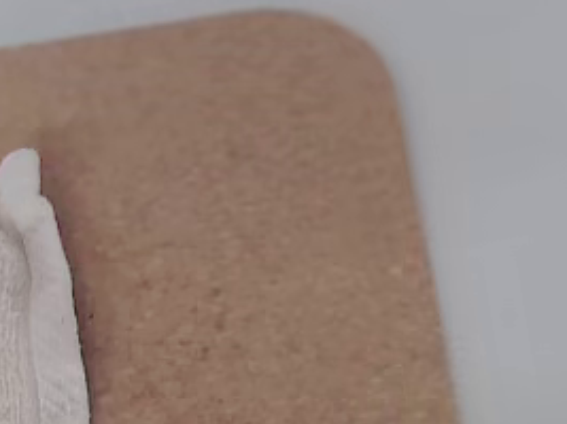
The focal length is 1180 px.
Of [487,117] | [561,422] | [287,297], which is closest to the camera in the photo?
[561,422]

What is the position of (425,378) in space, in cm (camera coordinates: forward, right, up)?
(30.0, 3.7, -4.3)

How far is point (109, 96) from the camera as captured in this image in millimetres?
364

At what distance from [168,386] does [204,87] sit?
102 millimetres

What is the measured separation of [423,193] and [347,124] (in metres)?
0.033

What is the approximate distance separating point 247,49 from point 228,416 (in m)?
0.126

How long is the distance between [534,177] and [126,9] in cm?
15.1

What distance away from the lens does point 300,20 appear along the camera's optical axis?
37.6 cm

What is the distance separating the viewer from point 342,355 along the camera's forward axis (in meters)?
0.306

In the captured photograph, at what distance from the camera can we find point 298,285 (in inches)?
12.57

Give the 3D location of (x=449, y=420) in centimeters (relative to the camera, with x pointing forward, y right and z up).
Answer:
(29.2, 4.2, -5.3)

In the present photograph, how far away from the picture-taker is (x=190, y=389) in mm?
305

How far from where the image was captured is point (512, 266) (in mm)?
320

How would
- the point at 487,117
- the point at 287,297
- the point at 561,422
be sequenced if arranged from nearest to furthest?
the point at 561,422
the point at 287,297
the point at 487,117

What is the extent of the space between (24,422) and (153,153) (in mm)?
94

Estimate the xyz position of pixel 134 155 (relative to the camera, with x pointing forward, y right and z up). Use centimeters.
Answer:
(35.0, -4.4, 1.7)

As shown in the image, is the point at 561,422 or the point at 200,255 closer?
the point at 561,422

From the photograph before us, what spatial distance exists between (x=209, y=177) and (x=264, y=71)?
4.3cm

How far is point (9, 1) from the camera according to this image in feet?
1.326

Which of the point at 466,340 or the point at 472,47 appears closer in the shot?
the point at 466,340

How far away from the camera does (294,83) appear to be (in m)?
0.360

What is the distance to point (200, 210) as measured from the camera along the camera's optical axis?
336mm

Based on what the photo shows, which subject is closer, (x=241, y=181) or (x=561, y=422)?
(x=561, y=422)
